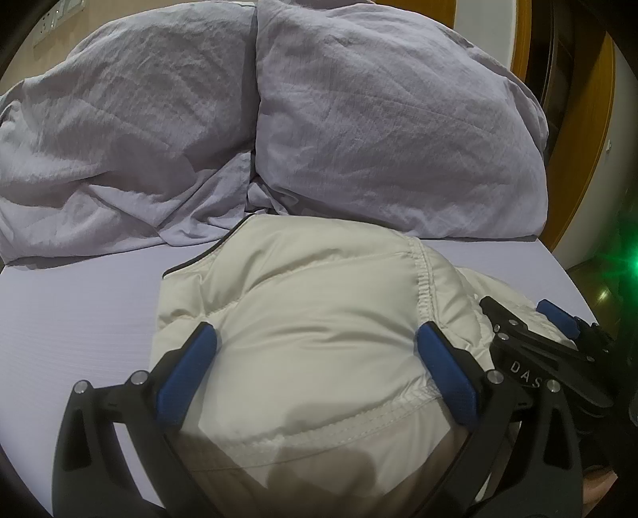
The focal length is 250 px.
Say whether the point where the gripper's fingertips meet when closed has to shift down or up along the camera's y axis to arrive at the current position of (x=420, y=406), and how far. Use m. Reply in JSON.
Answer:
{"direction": "down", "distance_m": 0.026}

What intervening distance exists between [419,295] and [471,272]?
0.096 metres

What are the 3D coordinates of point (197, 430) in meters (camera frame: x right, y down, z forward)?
(-0.051, 0.072, 0.075)

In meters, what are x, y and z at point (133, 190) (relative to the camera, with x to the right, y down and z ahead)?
(-0.232, -0.087, 0.235)

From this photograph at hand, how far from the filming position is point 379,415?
0.264 ft

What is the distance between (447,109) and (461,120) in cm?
2.4

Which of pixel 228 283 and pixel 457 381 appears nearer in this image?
pixel 457 381

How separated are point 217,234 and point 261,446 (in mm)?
255

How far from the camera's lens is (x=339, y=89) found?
214 millimetres

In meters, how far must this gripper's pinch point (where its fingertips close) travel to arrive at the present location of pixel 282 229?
0.055

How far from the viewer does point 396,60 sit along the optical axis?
0.193m

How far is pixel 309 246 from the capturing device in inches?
4.95

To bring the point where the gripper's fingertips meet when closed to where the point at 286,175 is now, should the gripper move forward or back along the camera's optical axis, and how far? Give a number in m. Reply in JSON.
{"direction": "forward", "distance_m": 0.149}

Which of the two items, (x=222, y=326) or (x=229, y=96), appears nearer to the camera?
(x=222, y=326)

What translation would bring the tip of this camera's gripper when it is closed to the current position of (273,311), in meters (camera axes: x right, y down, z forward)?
(-0.020, -0.011, -0.021)

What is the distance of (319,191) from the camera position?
11.20 inches

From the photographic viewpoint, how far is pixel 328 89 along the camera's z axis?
217 mm

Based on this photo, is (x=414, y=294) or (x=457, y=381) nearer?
(x=457, y=381)

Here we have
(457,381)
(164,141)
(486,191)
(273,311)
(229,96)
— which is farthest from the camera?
(486,191)

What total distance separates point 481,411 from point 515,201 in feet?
1.311

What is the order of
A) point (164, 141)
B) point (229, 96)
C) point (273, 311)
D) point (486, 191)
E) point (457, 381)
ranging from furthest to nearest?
point (486, 191) → point (229, 96) → point (164, 141) → point (273, 311) → point (457, 381)

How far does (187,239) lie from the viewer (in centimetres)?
26.9

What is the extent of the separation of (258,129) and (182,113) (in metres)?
0.104

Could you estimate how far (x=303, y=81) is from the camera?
0.714ft

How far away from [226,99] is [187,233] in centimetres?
17.5

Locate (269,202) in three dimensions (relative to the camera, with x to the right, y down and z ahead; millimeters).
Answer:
(-63, -74, 310)

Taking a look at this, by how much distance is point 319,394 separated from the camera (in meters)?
0.084
